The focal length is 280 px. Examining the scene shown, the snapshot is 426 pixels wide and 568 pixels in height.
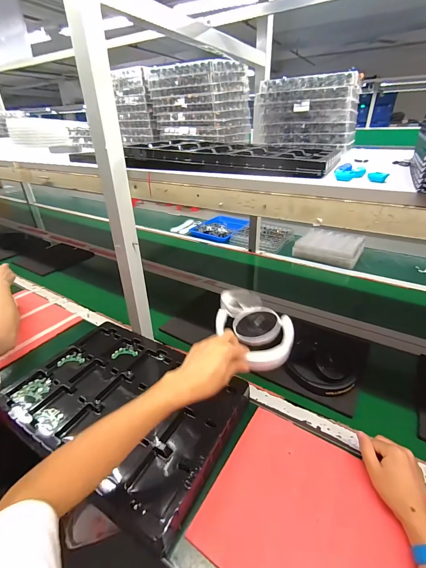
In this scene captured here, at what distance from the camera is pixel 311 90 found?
712 millimetres

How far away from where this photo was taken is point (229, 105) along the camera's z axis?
91.2cm

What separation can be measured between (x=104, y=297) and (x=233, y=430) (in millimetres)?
874

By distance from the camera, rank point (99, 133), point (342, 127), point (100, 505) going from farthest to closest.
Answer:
point (342, 127), point (99, 133), point (100, 505)

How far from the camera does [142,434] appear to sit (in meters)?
0.40

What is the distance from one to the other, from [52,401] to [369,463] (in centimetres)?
61.4

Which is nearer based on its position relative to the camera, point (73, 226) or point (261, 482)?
point (261, 482)

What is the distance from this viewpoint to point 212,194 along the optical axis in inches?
19.44

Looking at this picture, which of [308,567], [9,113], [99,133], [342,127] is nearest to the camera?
[308,567]

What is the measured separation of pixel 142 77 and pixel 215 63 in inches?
10.83

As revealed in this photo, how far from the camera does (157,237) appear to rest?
1.47 m

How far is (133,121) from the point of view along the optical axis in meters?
1.02

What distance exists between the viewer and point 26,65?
1130 mm

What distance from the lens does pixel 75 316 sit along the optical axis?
901mm

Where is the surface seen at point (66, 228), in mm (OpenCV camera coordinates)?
(-1328, -506, 2492)

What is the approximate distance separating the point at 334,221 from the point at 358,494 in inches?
17.10

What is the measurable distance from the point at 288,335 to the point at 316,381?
0.18 meters

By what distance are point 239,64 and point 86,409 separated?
3.586 ft

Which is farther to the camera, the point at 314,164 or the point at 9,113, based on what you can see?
the point at 9,113

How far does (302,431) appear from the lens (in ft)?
1.80

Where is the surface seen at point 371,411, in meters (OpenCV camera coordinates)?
(0.326, 0.261, 0.571)

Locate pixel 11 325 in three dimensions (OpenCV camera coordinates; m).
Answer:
(-0.531, 0.109, 0.729)

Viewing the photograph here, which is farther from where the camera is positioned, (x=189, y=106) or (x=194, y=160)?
(x=189, y=106)
